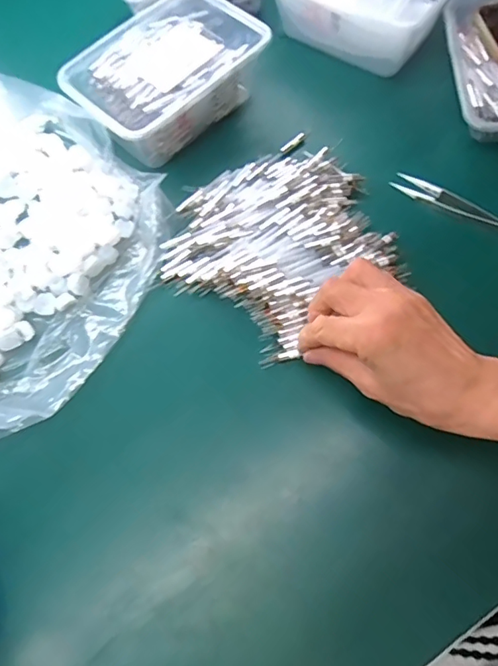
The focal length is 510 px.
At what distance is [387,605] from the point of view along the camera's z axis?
32.8 cm

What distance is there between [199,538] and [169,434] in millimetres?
75

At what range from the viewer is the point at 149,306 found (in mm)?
416

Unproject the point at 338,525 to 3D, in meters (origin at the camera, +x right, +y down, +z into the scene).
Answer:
(0.062, 0.132, 0.348)

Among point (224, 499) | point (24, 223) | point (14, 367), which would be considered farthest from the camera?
point (24, 223)

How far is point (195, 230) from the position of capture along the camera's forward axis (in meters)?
0.433

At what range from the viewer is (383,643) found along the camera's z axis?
31.8 centimetres

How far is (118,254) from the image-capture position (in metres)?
0.438

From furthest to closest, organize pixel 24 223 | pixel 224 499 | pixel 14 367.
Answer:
1. pixel 24 223
2. pixel 14 367
3. pixel 224 499

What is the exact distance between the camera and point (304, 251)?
1.315 ft

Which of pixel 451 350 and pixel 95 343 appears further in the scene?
pixel 95 343

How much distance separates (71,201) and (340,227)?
9.41 inches

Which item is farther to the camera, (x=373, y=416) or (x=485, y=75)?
(x=485, y=75)

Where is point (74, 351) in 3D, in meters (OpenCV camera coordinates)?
(-0.140, 0.015, 0.407)

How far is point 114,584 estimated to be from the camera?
33.1 centimetres

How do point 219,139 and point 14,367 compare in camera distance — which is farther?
point 219,139

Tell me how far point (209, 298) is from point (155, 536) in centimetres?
18.1

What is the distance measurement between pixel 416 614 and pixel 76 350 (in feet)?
1.011

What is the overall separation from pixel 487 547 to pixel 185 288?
0.285 m

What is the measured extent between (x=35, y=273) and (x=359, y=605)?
0.354 metres

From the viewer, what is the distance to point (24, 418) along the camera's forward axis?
36.4cm

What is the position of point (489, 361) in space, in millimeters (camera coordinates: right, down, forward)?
(152, 18, 323)

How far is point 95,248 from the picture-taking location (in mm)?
431
